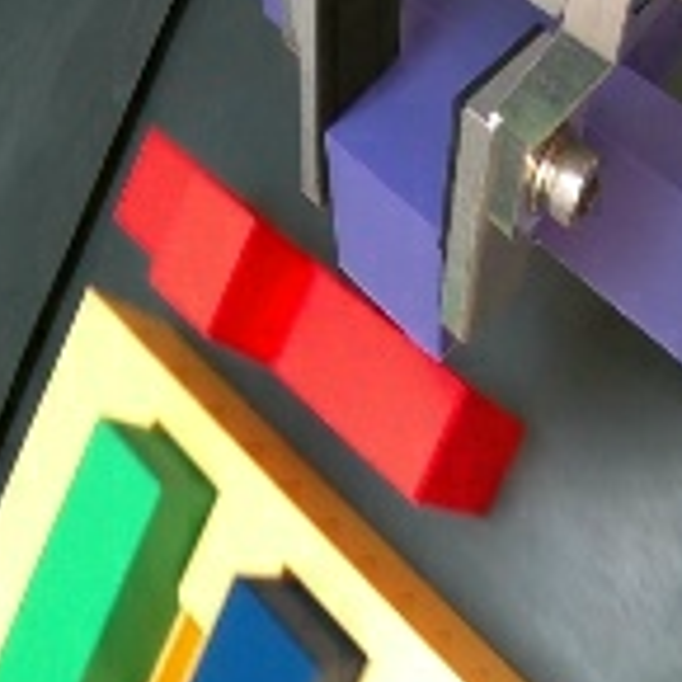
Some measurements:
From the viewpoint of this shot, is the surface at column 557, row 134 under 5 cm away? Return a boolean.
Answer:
False
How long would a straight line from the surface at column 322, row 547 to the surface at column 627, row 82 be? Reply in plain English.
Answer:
The distance is about 14.4 cm.
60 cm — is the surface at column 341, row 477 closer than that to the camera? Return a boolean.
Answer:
True
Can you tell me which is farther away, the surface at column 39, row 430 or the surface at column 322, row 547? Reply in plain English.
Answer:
The surface at column 39, row 430 sits farther back.
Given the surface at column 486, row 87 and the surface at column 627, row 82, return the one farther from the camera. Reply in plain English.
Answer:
The surface at column 627, row 82 is farther.
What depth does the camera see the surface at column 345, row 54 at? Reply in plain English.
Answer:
That's 14.9 cm.
